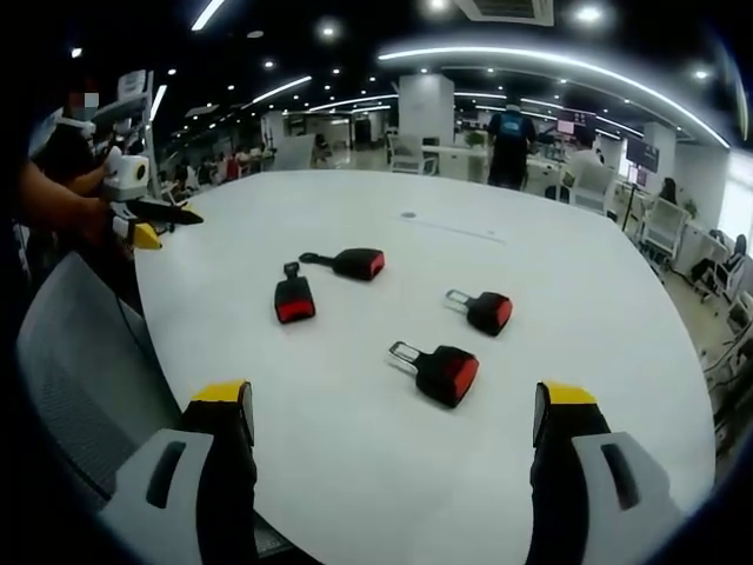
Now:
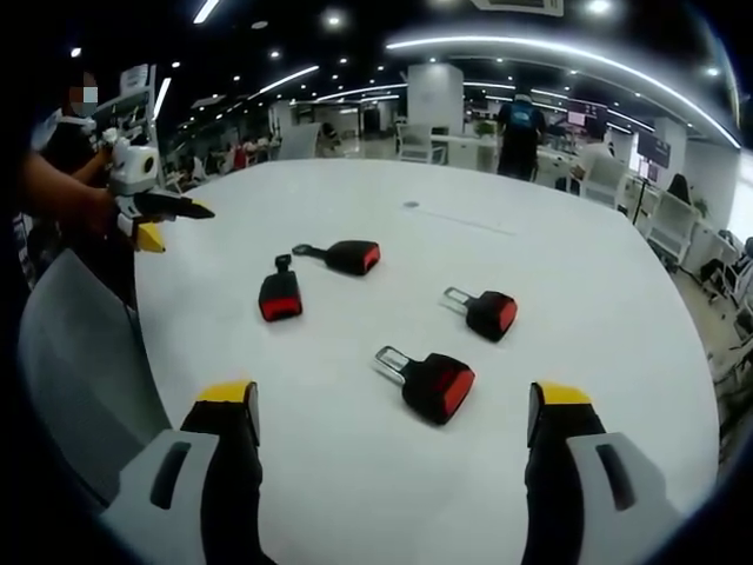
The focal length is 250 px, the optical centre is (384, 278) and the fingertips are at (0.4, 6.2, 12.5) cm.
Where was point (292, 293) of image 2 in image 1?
[305, 297]
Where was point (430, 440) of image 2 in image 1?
[440, 423]
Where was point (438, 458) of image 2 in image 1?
[447, 440]
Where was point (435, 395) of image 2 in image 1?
[447, 381]
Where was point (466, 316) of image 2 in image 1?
[467, 314]
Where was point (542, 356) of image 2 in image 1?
[538, 347]
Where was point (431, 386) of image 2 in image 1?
[441, 374]
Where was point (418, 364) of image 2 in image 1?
[428, 356]
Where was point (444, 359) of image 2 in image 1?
[451, 350]
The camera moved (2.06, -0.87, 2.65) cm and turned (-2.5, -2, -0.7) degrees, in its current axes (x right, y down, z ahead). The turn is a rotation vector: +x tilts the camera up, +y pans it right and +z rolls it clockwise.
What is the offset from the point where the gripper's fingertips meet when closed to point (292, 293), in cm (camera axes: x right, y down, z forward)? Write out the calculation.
Same point in image 1: (305, 297)
Lens distortion: too large to triangulate
Estimated depth ≈ 27.7 cm
Right of the camera ≈ -10.7 cm
Down from the camera ≈ 1.8 cm
From the fingertips = (right, down, depth) - fingertips = (-10.7, 1.8, 27.7) - (0.4, 6.2, 12.5) = (-11.1, -4.4, 15.2) cm
Would the fingertips close on that exact spot? no
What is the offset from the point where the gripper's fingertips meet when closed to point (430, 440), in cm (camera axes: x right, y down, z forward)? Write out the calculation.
Same point in image 1: (440, 423)
Lens distortion: too large to triangulate
Estimated depth ≈ 16.1 cm
Right of the camera ≈ 3.5 cm
Down from the camera ≈ 12.6 cm
From the fingertips = (right, down, depth) - fingertips = (3.5, 12.6, 16.1) - (0.4, 6.2, 12.5) = (3.1, 6.4, 3.6) cm
Would the fingertips close on that exact spot? no
